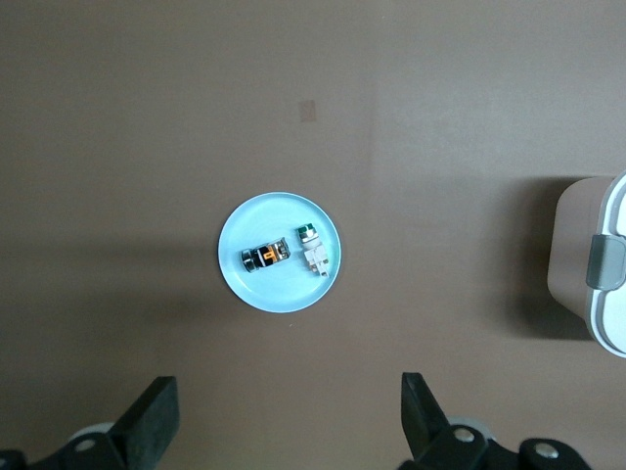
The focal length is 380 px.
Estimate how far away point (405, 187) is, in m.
0.569
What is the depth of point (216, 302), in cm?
60.1
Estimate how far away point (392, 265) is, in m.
0.589
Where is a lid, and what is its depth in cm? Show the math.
Pixel: (607, 255)
Edge pixels: (606, 193), (606, 348)
Size in the image = 348 − 193 = 155 px
Physical size ≈ 18.4 cm
Distance from the camera = focal length × physical size ÷ size in the image = 380 × 18.4 ÷ 155 = 45.1 cm
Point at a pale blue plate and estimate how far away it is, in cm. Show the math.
Pixel: (281, 288)
Edge pixels: (236, 209), (322, 295)
Size in the image = √((322 − 236)² + (295 − 209)²) = 122 px
Physical size ≈ 18.4 cm
Distance from the camera = focal length × physical size ÷ size in the image = 380 × 18.4 ÷ 122 = 57.3 cm
